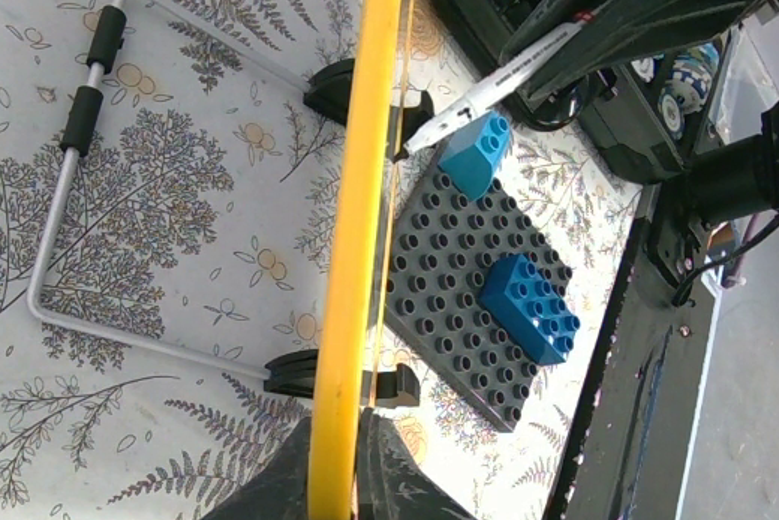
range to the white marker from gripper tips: 0.158 m
